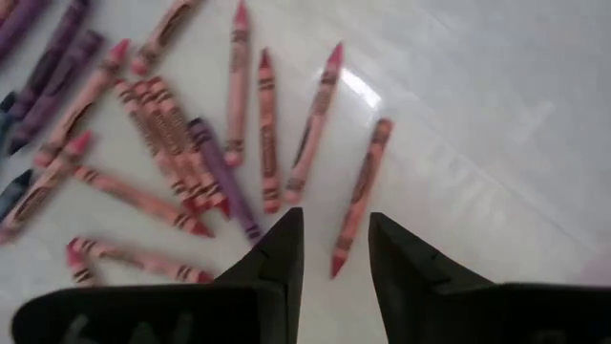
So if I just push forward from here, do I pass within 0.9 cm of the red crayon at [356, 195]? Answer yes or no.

no

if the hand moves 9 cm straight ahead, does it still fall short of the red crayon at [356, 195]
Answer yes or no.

no

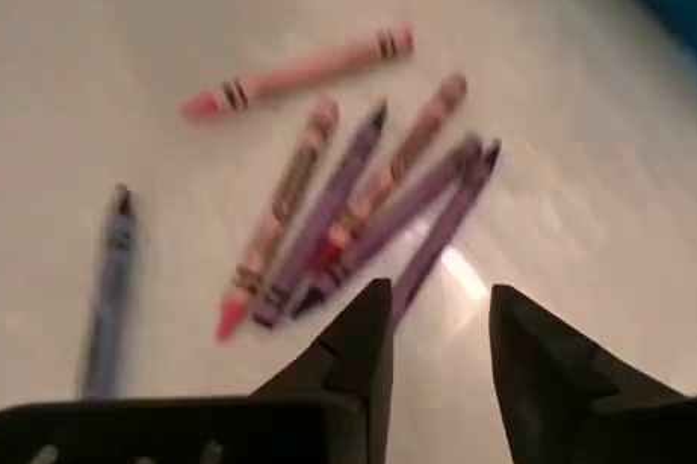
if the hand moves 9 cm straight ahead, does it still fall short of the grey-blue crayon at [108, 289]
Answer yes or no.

no

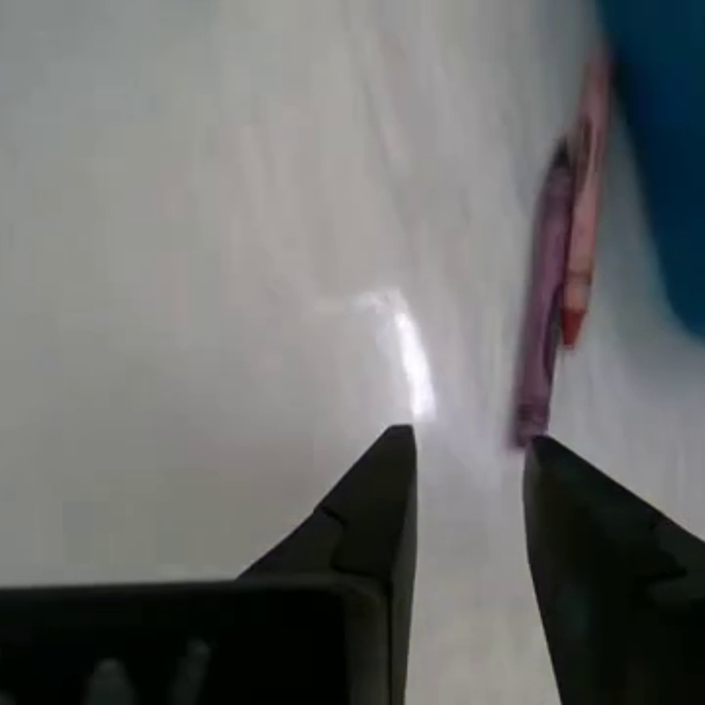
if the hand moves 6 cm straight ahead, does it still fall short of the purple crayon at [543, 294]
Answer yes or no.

yes

